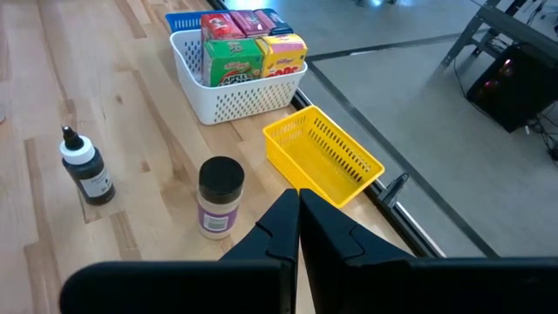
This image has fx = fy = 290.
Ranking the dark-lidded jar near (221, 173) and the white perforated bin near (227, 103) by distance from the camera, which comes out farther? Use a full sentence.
Comparing how far the dark-lidded jar near (221, 173) and the white perforated bin near (227, 103) are from the camera, the farther is the white perforated bin.
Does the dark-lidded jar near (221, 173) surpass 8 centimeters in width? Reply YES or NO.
NO
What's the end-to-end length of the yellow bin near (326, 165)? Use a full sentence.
Measured along its longest side, the yellow bin near (326, 165) is about 16.3 centimeters.
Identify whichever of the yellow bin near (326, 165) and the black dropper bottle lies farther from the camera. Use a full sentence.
Seen from the camera, of the yellow bin near (326, 165) and the black dropper bottle the further one is the yellow bin.
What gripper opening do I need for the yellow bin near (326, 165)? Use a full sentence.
The true width of the yellow bin near (326, 165) is 11.3 centimeters.
